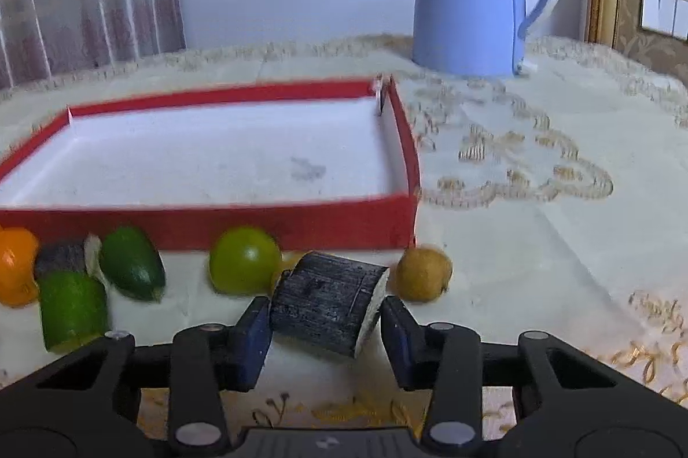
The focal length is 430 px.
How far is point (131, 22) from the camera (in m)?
1.169
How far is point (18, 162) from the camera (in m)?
0.298
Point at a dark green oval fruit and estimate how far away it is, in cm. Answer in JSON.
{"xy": [128, 258], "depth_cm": 19.3}
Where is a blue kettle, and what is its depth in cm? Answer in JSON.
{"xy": [473, 23], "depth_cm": 46.6}
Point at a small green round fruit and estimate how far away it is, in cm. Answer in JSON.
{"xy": [244, 258], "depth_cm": 19.2}
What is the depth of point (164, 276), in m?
0.201
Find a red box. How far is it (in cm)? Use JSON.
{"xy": [318, 164], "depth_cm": 31.0}
